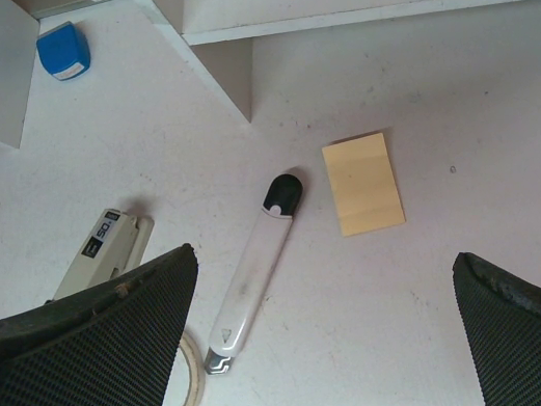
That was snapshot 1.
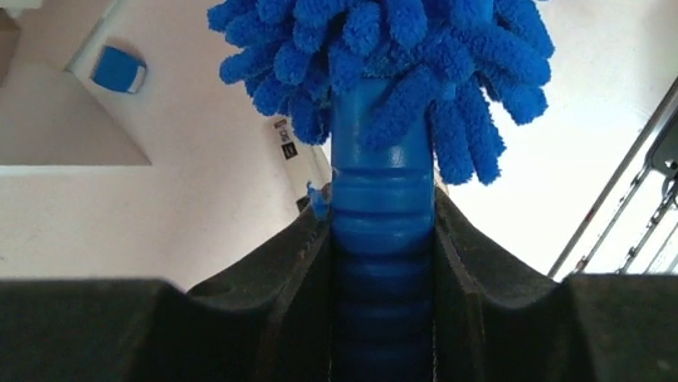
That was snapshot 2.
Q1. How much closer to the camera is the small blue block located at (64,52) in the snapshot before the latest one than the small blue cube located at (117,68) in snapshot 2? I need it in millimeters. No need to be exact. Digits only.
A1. 115

